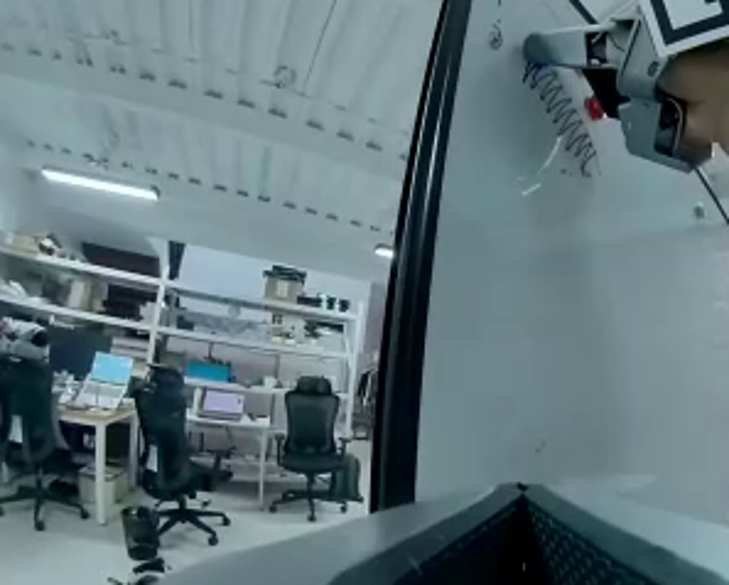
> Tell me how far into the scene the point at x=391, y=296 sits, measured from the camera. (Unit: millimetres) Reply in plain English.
Judging by eye, the point at x=391, y=296 is 200 millimeters from the camera.
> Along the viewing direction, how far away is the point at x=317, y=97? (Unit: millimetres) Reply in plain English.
The point at x=317, y=97 is at a depth of 2461 millimeters.
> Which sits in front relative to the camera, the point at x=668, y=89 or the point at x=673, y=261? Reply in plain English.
Weighing the point at x=668, y=89 against the point at x=673, y=261 for camera distance, the nearer is the point at x=668, y=89.
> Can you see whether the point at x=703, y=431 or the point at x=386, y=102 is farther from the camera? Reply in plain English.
Between the point at x=703, y=431 and the point at x=386, y=102, the object deeper in the scene is the point at x=386, y=102.
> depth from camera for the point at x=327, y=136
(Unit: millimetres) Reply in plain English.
Judging by eye, the point at x=327, y=136 is 2868 millimeters from the camera.
